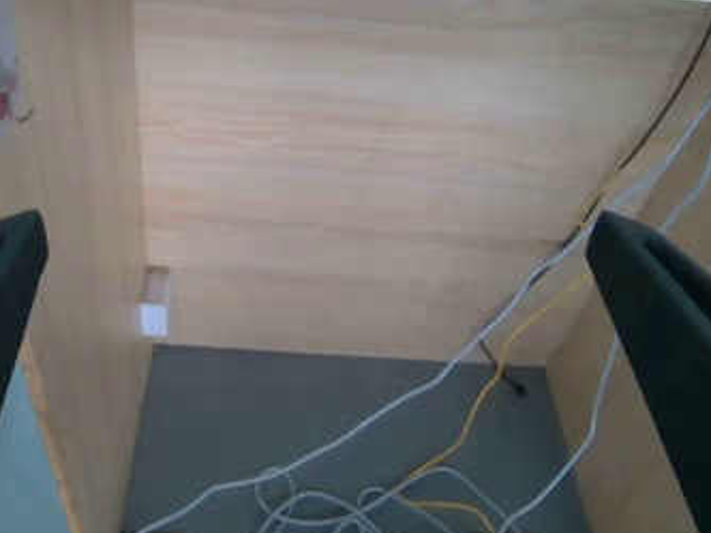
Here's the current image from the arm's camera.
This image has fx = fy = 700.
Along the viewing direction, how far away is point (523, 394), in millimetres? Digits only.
1397
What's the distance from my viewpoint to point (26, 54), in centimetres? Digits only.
47.5
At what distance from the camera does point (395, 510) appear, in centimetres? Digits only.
121.2
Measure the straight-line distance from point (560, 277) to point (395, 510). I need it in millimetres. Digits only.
474
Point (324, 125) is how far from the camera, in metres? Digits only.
1.012
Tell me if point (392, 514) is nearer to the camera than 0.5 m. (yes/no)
No
